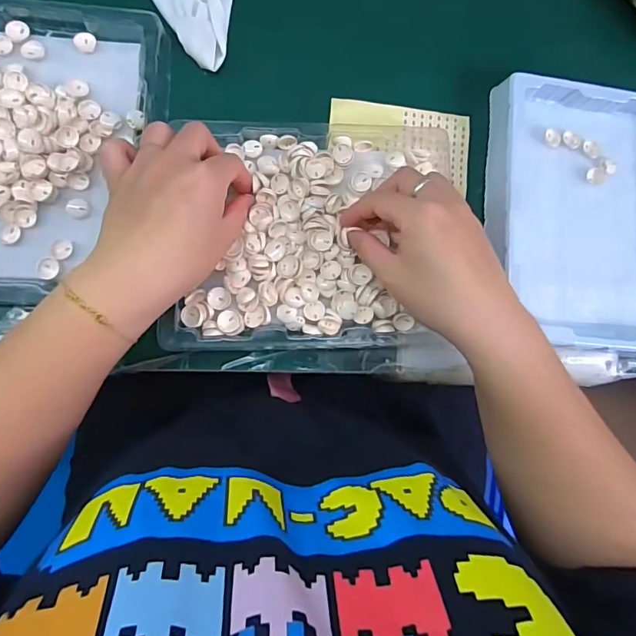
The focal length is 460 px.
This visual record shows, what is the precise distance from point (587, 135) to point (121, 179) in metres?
0.382

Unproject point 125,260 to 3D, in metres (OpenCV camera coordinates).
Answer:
(-0.107, -0.035, 0.255)

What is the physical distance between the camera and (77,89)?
320 mm

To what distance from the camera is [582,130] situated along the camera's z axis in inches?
14.91

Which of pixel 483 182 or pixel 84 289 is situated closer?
pixel 84 289

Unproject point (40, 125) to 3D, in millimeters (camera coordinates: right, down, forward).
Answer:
(-197, -138, 307)

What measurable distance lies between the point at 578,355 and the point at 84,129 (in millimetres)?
430

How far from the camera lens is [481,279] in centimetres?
27.7

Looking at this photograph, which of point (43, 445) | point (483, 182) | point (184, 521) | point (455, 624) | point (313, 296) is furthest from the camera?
point (483, 182)

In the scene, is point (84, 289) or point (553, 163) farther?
point (553, 163)

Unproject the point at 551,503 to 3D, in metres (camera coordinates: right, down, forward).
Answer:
(0.142, 0.107, 0.302)

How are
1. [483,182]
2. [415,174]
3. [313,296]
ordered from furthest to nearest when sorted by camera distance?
[483,182] → [313,296] → [415,174]

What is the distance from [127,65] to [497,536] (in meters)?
0.395

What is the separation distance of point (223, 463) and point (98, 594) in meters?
0.090

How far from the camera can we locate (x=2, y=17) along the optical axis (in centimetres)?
31.0

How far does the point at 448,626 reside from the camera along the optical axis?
215 mm

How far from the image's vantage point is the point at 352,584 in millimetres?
231

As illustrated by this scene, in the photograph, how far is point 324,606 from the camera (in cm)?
22.1

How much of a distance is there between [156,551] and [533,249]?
321 mm

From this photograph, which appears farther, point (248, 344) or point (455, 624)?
point (248, 344)

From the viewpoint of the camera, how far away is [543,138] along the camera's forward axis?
369 millimetres

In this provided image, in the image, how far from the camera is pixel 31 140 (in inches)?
11.90

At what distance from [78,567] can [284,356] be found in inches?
7.28
